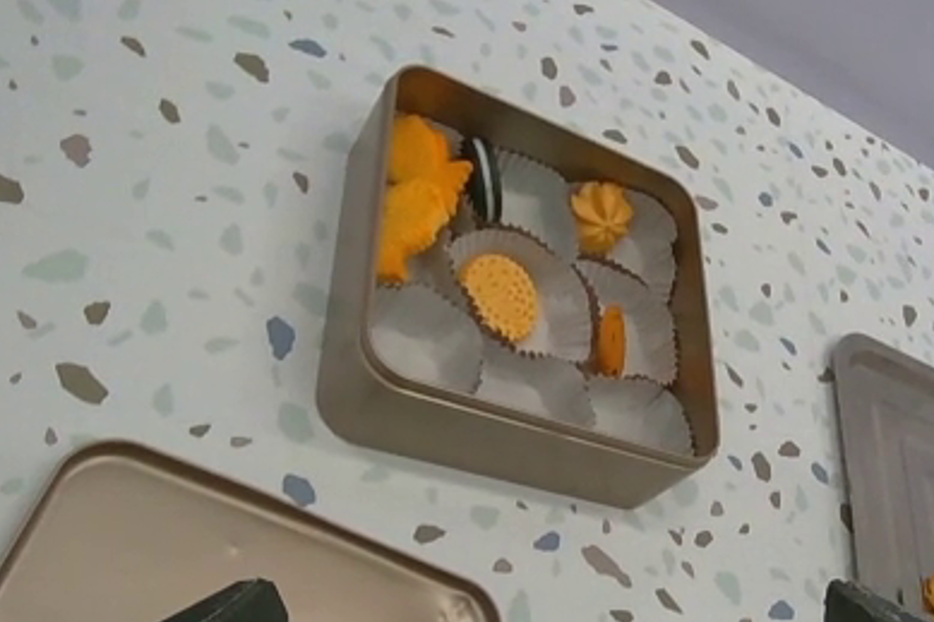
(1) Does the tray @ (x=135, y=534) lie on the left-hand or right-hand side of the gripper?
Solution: Left
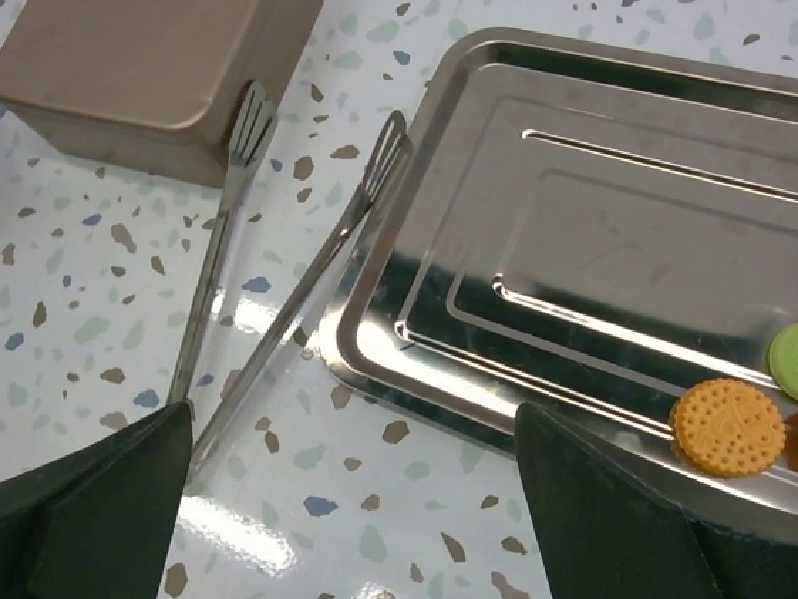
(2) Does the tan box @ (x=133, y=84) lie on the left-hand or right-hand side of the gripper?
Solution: Left
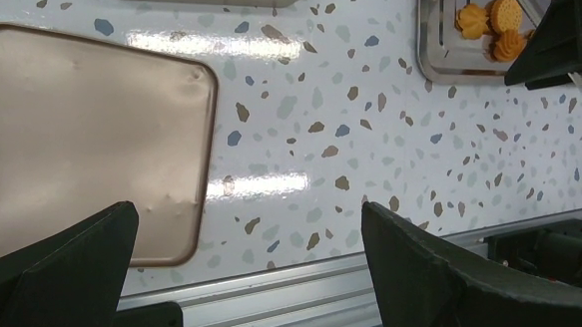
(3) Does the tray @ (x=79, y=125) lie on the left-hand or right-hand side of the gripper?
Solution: Left
